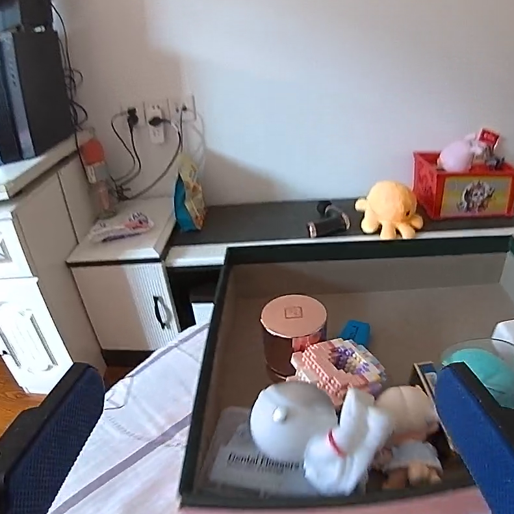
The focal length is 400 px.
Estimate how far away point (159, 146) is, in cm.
128.3
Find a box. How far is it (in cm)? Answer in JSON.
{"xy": [483, 190], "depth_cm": 114.9}
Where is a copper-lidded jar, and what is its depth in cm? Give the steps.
Location: (292, 320)
Edge pixels: (263, 335), (325, 335)
Size in the image = 325 - 263 = 62 px
True size: about 4.2 cm
Depth = focal length * true size / size in the image = 400 * 4.2 / 62 = 27.1 cm
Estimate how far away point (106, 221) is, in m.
1.220
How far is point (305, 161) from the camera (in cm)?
133.2
